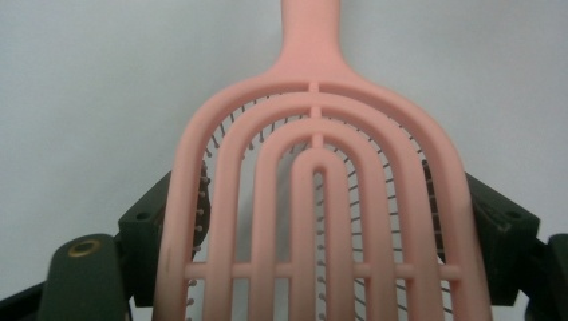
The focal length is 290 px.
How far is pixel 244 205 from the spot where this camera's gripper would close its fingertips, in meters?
0.04

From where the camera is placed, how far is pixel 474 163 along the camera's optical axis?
0.16 meters

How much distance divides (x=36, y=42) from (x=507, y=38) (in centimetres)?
29.8

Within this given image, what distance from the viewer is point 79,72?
168 millimetres

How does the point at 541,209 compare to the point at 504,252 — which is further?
the point at 541,209

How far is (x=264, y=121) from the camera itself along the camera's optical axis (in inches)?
2.97

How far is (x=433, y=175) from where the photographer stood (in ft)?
0.23

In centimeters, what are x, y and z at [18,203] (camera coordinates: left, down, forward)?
(13.2, 2.1, 14.3)

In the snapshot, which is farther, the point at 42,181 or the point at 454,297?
the point at 42,181

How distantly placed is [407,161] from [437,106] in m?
0.12

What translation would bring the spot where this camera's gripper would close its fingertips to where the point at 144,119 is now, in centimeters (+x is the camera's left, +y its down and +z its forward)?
(8.8, -3.0, 4.7)

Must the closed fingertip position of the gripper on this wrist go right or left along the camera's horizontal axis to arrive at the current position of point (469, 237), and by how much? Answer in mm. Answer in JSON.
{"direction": "right", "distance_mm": 31}

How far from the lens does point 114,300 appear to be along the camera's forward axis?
0.05 m

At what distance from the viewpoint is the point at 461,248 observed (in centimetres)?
6.4

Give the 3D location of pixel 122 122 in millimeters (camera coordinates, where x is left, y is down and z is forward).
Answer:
(89, -21, 160)

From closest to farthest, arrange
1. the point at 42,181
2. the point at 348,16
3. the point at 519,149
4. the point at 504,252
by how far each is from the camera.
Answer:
the point at 504,252 → the point at 42,181 → the point at 519,149 → the point at 348,16

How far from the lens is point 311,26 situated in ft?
0.29

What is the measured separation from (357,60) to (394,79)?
0.084 ft

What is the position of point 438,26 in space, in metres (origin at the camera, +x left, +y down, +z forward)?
(-0.103, -0.090, 0.193)

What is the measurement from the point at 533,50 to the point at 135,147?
256 millimetres

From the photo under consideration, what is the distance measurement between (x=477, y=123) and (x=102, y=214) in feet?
0.70

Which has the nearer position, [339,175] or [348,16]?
[339,175]

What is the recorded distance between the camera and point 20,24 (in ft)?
0.58

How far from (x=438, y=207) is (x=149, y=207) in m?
0.07

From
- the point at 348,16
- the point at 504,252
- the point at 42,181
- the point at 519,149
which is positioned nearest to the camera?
the point at 504,252

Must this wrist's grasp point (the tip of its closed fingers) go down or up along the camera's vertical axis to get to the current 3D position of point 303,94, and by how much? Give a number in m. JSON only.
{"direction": "up", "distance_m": 0.025}

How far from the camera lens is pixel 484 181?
16.0cm
